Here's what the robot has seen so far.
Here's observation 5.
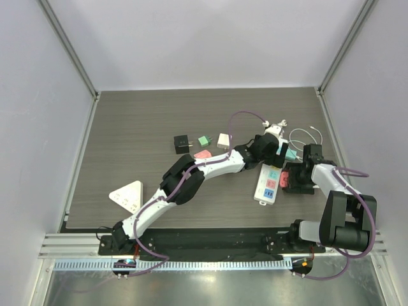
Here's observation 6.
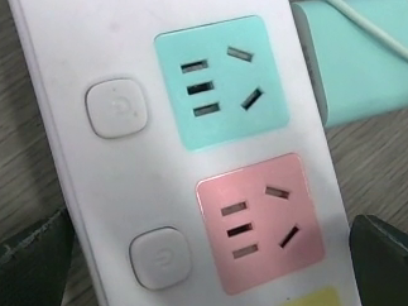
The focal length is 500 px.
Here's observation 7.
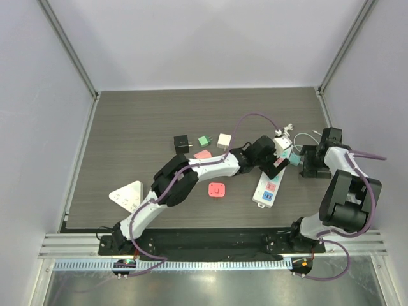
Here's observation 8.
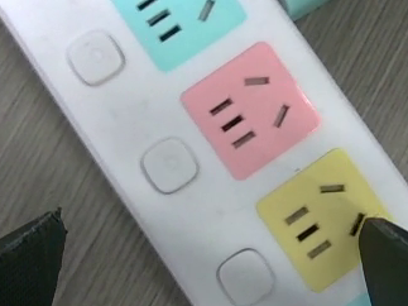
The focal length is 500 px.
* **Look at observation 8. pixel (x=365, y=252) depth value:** 5.6 inches
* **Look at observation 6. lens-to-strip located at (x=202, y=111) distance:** 5.4 inches
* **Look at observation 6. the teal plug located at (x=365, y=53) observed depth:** 6.1 inches
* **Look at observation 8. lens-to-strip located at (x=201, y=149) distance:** 6.2 inches
